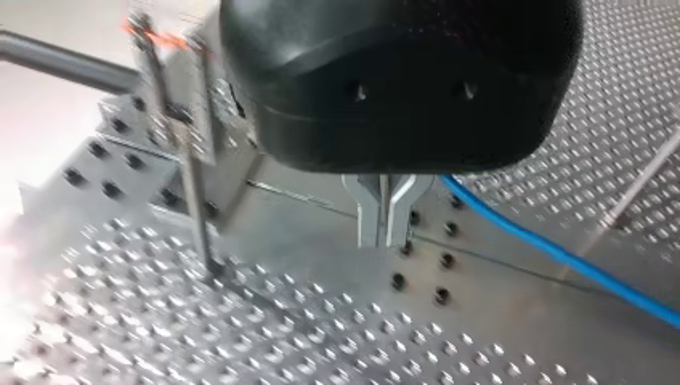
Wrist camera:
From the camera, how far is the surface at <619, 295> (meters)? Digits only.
0.352
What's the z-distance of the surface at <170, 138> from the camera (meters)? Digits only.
0.235
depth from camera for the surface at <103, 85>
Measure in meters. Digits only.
0.482
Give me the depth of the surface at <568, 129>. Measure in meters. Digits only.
0.474
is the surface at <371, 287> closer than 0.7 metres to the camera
Yes.
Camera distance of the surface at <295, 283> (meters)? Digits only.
0.324
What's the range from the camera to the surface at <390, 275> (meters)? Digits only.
0.338
